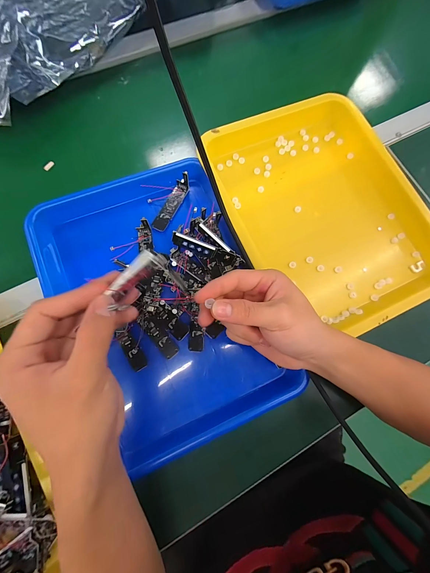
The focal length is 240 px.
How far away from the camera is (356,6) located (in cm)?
53.4

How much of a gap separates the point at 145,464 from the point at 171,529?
0.076 metres

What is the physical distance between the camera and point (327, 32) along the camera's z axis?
21.99 inches

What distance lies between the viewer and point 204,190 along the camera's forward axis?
0.335 meters

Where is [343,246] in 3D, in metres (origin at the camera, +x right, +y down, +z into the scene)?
(0.181, -0.056, 0.339)

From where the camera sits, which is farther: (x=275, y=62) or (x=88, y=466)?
(x=275, y=62)

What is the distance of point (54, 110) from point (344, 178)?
46.8 cm

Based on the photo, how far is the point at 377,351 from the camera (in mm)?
253

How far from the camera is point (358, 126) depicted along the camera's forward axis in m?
0.365

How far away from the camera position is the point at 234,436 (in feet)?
1.034

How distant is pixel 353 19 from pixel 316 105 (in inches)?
16.75

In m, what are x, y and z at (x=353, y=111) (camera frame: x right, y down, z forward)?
(0.208, -0.262, 0.361)

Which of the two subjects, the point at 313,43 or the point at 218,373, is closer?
the point at 218,373

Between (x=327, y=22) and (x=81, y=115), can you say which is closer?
(x=81, y=115)

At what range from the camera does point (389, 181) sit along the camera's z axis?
0.347 metres

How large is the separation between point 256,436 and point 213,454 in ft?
0.193

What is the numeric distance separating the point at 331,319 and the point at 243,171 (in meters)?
0.244

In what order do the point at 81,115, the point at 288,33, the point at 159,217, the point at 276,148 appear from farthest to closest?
the point at 288,33 > the point at 81,115 > the point at 276,148 > the point at 159,217

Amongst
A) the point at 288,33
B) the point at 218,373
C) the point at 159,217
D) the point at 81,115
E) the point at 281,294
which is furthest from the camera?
the point at 288,33

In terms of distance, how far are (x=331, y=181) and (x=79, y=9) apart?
539 mm

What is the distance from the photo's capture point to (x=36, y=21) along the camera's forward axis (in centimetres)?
40.1

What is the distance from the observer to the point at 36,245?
287 mm

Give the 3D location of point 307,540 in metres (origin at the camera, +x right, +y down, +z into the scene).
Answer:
(0.103, 0.282, 0.268)
